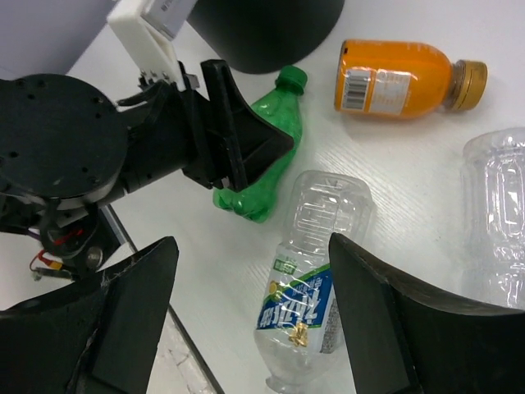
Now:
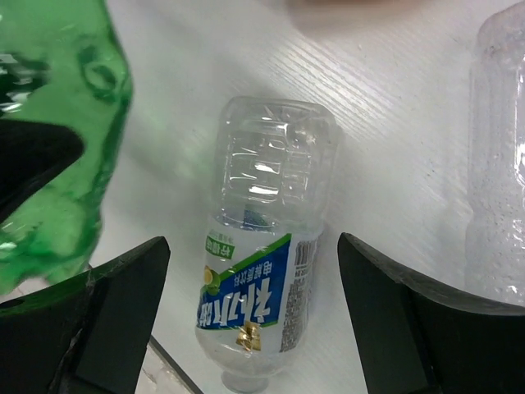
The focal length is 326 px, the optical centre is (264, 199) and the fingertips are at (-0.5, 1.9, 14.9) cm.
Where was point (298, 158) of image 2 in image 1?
[346, 211]
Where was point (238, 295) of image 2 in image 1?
[294, 301]
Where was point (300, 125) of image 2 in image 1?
[349, 191]
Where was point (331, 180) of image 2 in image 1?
[367, 233]
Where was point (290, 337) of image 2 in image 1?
[329, 343]
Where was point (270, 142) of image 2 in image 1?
[328, 199]
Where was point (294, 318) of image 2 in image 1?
[333, 326]
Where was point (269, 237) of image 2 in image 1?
[321, 261]
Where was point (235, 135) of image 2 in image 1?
[305, 193]
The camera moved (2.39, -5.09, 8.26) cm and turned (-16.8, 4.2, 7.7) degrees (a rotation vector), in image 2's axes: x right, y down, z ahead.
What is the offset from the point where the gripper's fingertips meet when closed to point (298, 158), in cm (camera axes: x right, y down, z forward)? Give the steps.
Same point in image 1: (346, 211)
Lens distortion: small
With the camera's turn undone = (346, 211) rotated by (16.8, -4.2, -7.7) degrees = (318, 104)
Disparity in y = 104 - 158 = -54 px
Pixels from centre = 104 - 199 = -95 px
Depth = (focal length * move down - pixels from centre * move ahead) / disparity = (326 * (-5.09) - (-95) * 8.26) / (-54) = (-1659.34 - (-784.7)) / (-54) = -874.64 / (-54) = 16.2 cm
Right of the camera = (x - centre x) * depth / focal length = (298 - 264) * 16.2 / 326 = 1.7 cm
Down from the camera = (y - centre y) * depth / focal length = (158 - 199) * 16.2 / 326 = -2.0 cm
Offset = (right, down, depth) - fingertips = (1.7, -2.0, 16.2) - (-0.5, 1.9, 14.9) = (2.2, -3.9, 1.3) cm
Would closing now pinch that exact spot? no
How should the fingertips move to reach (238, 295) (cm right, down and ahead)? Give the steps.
Same point in image 1: (294, 301)
Lens distortion: small
With the camera's turn undone = (294, 301) rotated by (16.8, -4.2, -7.7) degrees = (276, 199)
Disparity in y = 199 - 295 = -96 px
Pixels from centre = 199 - 199 = 0 px
Depth = (focal length * move down - pixels from centre * move ahead) / disparity = (326 * (-5.09) - 0 * 8.26) / (-96) = (-1659.34 - 0) / (-96) = -1659.34 / (-96) = 17.3 cm
Right of the camera = (x - centre x) * depth / focal length = (238 - 264) * 17.3 / 326 = -1.4 cm
Down from the camera = (y - centre y) * depth / focal length = (295 - 199) * 17.3 / 326 = 5.1 cm
Offset = (right, down, depth) - fingertips = (-1.4, 5.1, 17.3) - (-0.5, 1.9, 14.9) = (-0.9, 3.2, 2.4) cm
Would closing now pinch that exact spot? no
